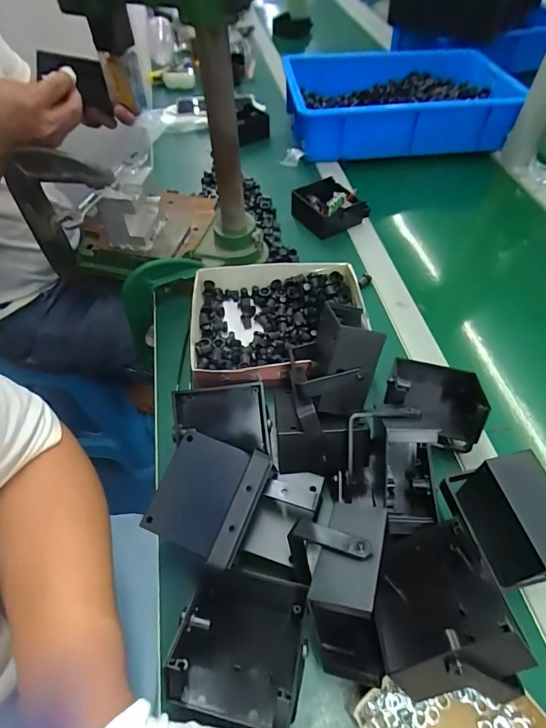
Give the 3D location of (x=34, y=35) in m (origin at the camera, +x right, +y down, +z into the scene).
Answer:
(-0.307, -0.422, 0.535)

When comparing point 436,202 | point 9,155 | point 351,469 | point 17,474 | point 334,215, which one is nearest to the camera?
point 17,474

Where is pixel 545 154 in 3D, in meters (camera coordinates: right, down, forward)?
(0.452, -0.347, 0.679)

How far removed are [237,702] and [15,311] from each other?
2.293ft

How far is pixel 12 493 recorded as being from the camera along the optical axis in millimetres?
307

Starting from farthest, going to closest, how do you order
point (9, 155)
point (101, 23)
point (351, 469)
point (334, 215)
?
point (334, 215) → point (9, 155) → point (101, 23) → point (351, 469)

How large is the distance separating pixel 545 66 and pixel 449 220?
281 mm

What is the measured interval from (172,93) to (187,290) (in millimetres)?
674

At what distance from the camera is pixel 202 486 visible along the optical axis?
1.051ft

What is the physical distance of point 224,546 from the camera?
292 mm

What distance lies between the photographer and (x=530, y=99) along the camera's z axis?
2.180ft

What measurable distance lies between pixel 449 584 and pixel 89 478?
296 mm

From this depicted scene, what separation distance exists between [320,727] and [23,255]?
728mm

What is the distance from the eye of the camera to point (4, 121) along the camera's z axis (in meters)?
0.47

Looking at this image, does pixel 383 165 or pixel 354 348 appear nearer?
pixel 354 348

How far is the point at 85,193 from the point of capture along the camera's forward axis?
19.79 inches

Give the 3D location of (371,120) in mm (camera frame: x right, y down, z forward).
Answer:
(161, -399, 676)

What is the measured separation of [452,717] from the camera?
0.948 feet

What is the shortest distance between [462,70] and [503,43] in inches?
7.34

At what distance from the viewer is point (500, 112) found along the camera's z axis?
692 mm

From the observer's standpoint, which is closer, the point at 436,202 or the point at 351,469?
the point at 351,469

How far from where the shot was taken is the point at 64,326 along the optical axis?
71.6cm

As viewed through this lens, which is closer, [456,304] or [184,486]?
[184,486]
